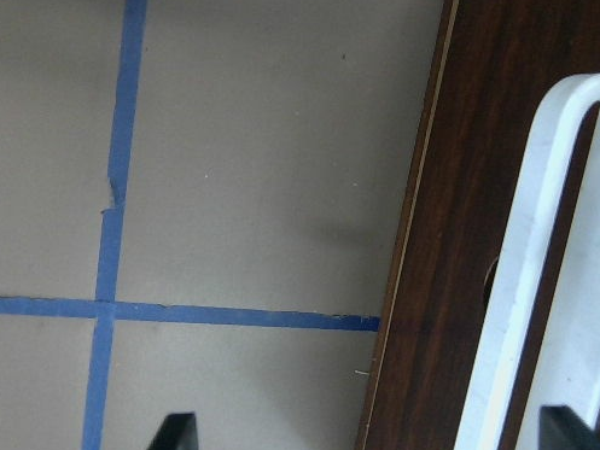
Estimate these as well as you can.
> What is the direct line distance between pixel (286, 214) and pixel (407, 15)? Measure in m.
0.130 m
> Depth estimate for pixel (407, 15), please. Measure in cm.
30.6 cm
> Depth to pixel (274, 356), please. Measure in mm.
333 mm
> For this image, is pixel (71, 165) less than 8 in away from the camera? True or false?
false
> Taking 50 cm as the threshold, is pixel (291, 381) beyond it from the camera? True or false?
false
